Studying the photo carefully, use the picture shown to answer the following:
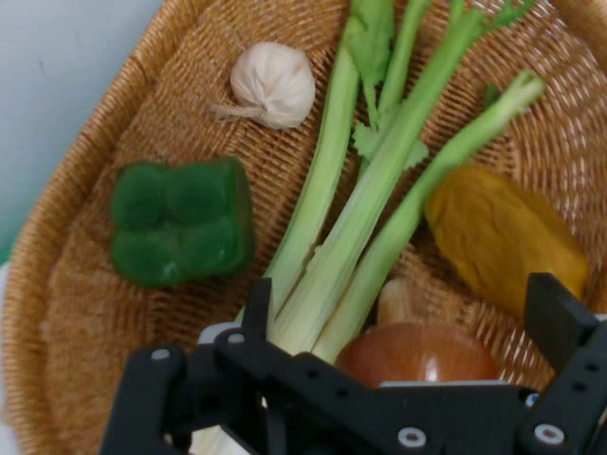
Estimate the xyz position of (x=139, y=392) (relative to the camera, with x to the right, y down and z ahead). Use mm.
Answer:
(-33, 33, 116)

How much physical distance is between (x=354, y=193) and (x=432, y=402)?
8.17 inches

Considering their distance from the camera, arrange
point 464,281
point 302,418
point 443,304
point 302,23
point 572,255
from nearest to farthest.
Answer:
1. point 302,418
2. point 572,255
3. point 464,281
4. point 443,304
5. point 302,23

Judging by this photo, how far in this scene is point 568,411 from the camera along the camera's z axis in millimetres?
100

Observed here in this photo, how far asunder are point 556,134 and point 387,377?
0.634 ft

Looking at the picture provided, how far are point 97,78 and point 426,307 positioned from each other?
241 millimetres

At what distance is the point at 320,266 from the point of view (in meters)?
0.291

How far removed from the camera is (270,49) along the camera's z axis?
12.57 inches

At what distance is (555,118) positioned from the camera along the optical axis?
1.136 feet

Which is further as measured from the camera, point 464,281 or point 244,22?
point 244,22

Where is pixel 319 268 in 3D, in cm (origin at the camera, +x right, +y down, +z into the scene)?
(0.8, 2.1, 29.1)

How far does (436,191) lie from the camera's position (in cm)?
30.8

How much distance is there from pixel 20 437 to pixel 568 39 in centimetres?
35.1

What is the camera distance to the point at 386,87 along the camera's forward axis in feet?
1.150

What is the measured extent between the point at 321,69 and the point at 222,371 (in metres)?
0.270

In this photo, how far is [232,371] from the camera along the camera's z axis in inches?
5.22

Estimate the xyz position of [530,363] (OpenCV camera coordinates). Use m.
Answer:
(0.117, 0.071, 0.300)

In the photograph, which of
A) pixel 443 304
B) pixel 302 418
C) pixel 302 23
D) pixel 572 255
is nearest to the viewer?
pixel 302 418

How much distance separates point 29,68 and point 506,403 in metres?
0.320

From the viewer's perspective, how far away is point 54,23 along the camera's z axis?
333mm

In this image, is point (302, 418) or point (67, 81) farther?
point (67, 81)

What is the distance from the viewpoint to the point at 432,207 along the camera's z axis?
12.09 inches

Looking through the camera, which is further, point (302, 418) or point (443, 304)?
point (443, 304)
